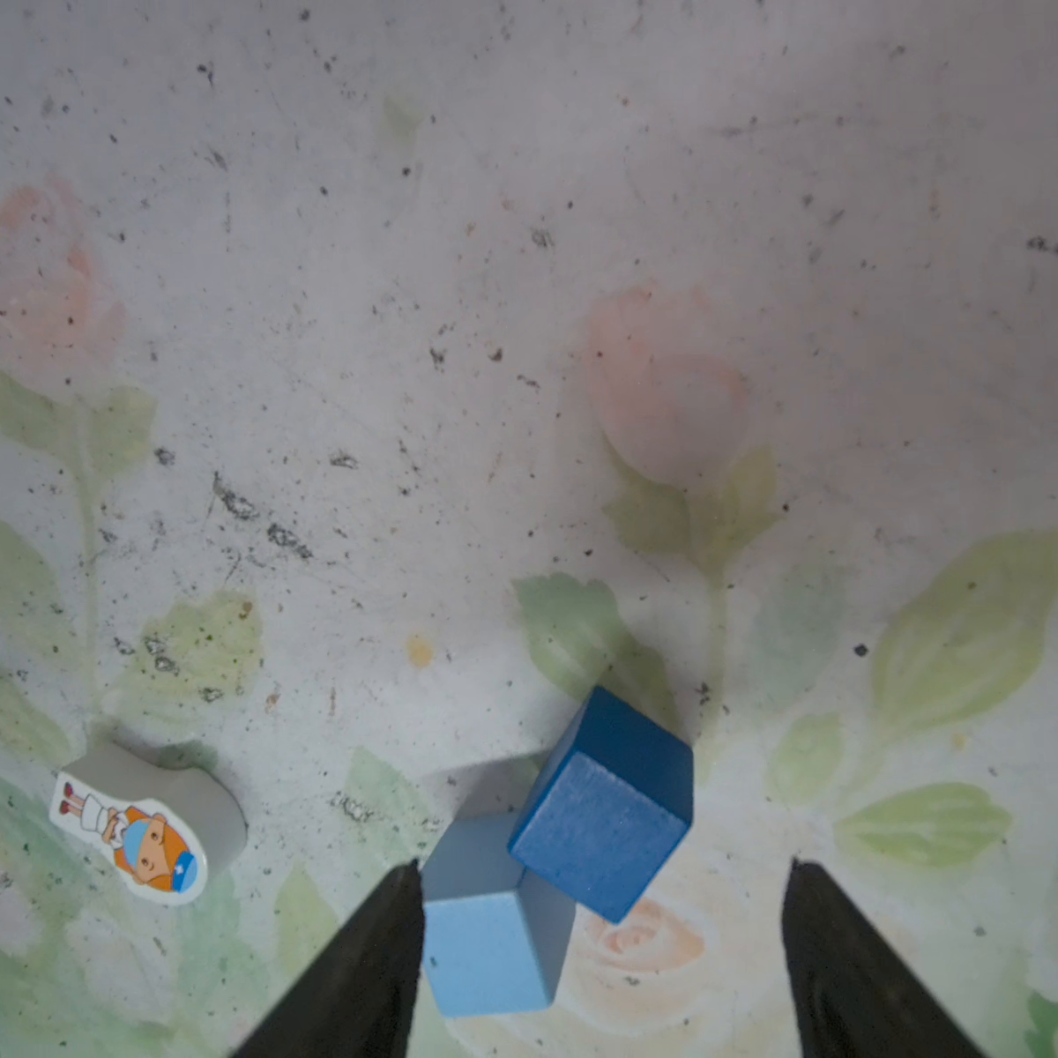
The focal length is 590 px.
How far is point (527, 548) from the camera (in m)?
0.145
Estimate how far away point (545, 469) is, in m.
0.141
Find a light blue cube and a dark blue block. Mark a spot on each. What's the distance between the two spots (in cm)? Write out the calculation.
Light blue cube: pixel (500, 920), depth: about 13.5 cm
Dark blue block: pixel (606, 813), depth: about 12.5 cm
Gap in the image plane: about 3.6 cm
Depth gap = 13.5 - 12.5 = 1.0 cm
Total distance = sqrt(gap in the image plane^2 + depth gap^2) = sqrt(3.6^2 + 1.0^2) = 3.7 cm
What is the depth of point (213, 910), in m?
0.186
